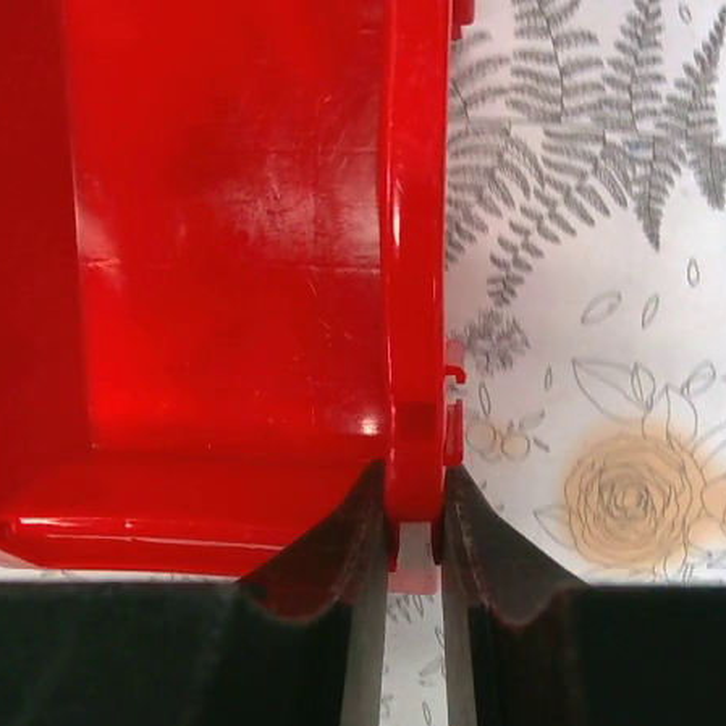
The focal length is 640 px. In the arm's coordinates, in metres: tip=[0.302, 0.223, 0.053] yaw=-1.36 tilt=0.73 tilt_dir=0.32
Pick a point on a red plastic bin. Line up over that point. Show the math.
Red plastic bin: at (168, 346)
Where the gripper would land: (416, 476)
Error right in the picture: about -0.077 m
Error up in the picture: about 0.027 m
Picture right, in the arm's axes = (cos(yaw), sin(yaw)) = (cos(-1.36), sin(-1.36)) = (0.209, -0.978)
Picture up, in the arm's axes = (-sin(yaw), cos(yaw)) = (0.978, 0.209)
Move = error right * picture right + error up * picture up = -0.077 * (0.209, -0.978) + 0.027 * (0.978, 0.209) = (0.010, 0.081) m
Target = tip + move = (0.302, 0.223) + (0.010, 0.081) = (0.312, 0.304) m
Length of the move = sqrt(0.010^2 + 0.081^2) = 0.082 m
Lined up already (within 0.02 m)? 0.082 >= 0.02, so no
